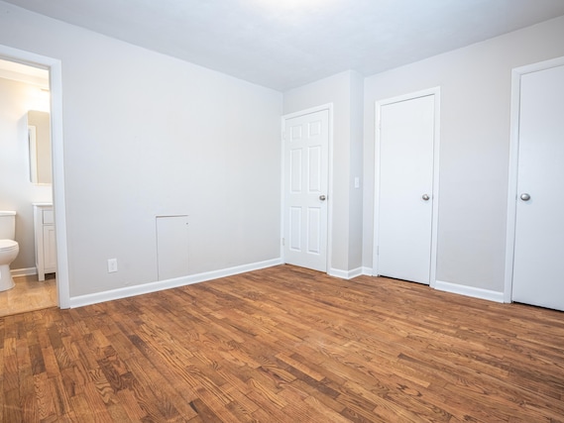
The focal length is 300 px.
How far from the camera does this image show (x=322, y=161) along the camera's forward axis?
12.4 ft

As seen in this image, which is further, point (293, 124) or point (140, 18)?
point (293, 124)

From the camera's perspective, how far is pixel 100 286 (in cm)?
271

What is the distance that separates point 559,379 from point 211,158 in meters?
3.34

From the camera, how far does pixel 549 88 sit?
2432 millimetres

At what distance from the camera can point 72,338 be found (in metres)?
2.01

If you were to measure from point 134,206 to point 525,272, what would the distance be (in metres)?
3.63

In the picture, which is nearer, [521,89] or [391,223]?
[521,89]

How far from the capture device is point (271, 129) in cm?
409

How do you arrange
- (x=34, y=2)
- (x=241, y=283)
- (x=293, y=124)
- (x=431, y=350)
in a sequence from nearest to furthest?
(x=431, y=350)
(x=34, y=2)
(x=241, y=283)
(x=293, y=124)

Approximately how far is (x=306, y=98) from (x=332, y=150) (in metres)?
0.82

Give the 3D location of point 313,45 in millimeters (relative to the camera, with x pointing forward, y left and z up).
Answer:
(2807, -302, 1578)

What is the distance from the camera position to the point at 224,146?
11.7 feet

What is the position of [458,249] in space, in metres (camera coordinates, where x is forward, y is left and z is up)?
(2.94, -1.76, -0.38)

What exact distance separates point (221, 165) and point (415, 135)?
2.23 metres

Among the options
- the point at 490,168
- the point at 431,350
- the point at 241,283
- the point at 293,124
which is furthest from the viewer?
the point at 293,124

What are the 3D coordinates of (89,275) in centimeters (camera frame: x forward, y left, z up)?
(265, 170, -57)

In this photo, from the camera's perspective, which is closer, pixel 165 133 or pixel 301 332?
pixel 301 332

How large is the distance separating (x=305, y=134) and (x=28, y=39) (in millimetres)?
2806

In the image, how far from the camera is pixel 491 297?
2.73 m

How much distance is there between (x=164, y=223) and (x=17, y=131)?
2233 mm

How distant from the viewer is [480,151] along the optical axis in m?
2.78

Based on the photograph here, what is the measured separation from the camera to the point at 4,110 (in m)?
3.45
